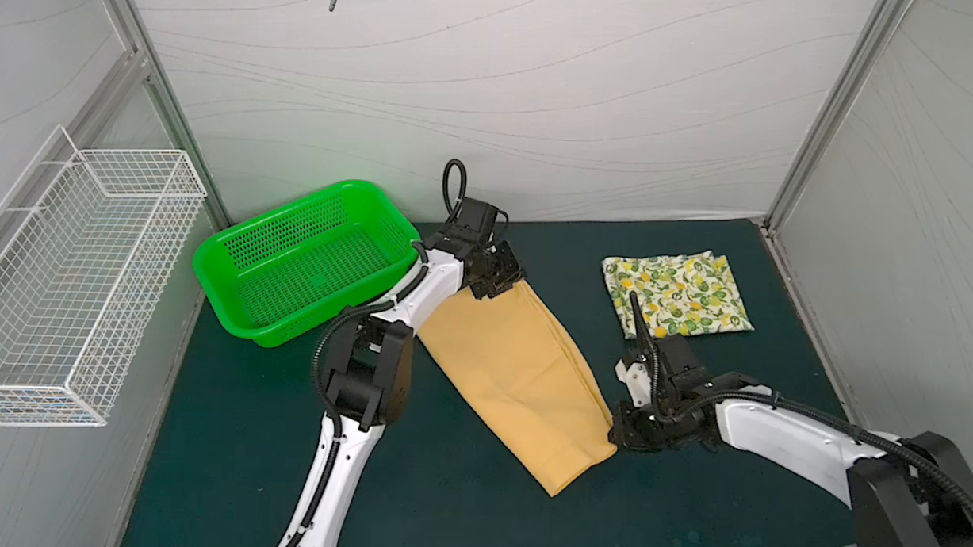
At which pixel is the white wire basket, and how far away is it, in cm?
(83, 256), 75.6 cm
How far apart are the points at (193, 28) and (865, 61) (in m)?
1.110
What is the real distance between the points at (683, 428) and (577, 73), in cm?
62.1
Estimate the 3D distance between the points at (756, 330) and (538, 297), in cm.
40.2
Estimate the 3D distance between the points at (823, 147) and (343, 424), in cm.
101.2
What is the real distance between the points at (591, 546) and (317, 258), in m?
0.733
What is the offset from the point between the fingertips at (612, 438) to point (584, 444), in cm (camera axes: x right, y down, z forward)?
-4.7, 0.5, -1.3
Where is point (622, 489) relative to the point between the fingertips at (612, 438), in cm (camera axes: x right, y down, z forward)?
0.9, 7.1, -2.5
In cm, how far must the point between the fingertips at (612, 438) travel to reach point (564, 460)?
8.8
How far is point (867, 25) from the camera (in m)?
0.946
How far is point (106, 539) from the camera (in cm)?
87.1
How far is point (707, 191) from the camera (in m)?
1.216
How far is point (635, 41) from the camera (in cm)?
96.2
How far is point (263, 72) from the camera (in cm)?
99.8
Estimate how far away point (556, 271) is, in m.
1.165
